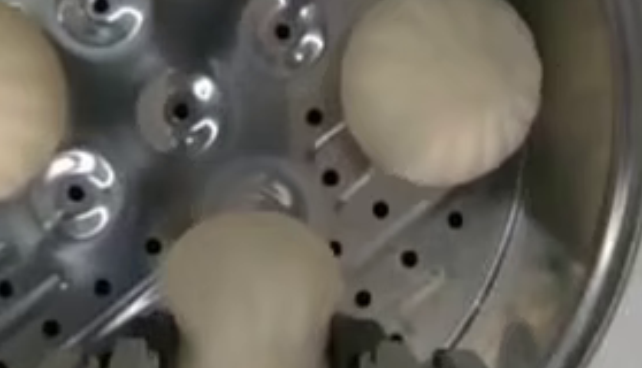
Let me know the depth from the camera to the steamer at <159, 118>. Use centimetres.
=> 28.2
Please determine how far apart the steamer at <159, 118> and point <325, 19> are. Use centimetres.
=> 7.5
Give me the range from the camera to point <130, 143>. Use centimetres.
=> 28.1
